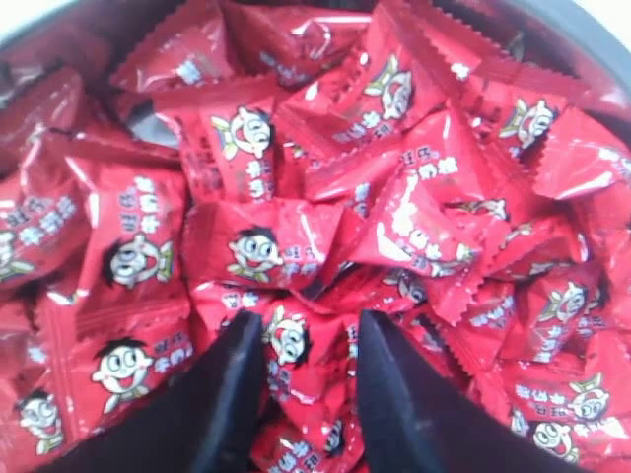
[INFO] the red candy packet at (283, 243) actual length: 0.035 m
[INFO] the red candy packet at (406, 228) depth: 0.121 m
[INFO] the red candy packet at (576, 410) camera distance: 0.145 m
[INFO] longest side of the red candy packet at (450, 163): 0.025 m
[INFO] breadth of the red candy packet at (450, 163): 0.017 m
